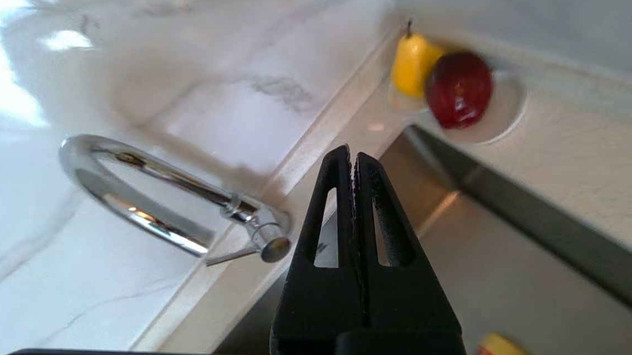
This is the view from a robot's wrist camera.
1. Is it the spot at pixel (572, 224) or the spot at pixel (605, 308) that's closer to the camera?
The spot at pixel (572, 224).
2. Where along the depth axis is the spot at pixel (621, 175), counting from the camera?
12.8 in.
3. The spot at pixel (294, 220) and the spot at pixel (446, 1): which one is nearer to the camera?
The spot at pixel (446, 1).
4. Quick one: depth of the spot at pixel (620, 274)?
15.0 in.
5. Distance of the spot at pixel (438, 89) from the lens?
16.4 in.
